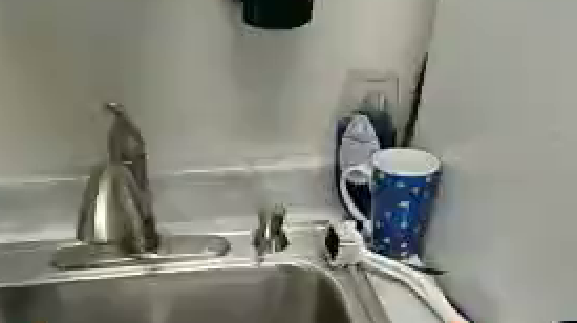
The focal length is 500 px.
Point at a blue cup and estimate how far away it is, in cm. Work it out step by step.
Position in the image: (399, 177)
Endpoints: (373, 245), (399, 148)
Span in the image = sqrt((399 - 373)^2 + (245 - 148)^2) = 100 px
True span: about 13.9 cm
Depth = focal length * true span / span in the image = 500 * 13.9 / 100 = 69.5 cm
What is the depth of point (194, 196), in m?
0.791
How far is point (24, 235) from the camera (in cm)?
77.6
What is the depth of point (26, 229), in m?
0.777
